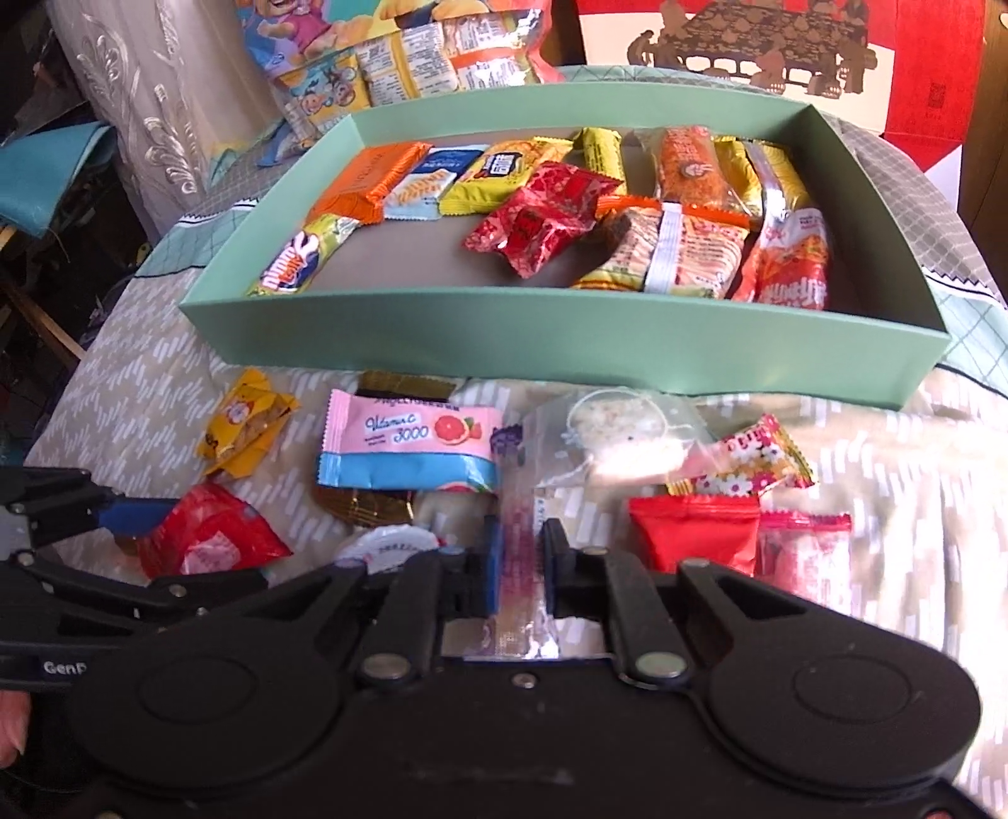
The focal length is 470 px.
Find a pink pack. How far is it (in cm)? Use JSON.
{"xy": [379, 441], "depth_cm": 17.6}
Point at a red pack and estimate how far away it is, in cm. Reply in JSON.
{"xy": [715, 527], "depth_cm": 15.2}
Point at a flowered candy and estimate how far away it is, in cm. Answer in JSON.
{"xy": [764, 456], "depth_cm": 15.9}
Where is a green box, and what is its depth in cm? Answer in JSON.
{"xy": [635, 339], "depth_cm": 17.2}
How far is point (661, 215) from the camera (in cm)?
21.4
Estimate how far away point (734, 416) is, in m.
0.18
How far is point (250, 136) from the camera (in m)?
0.52
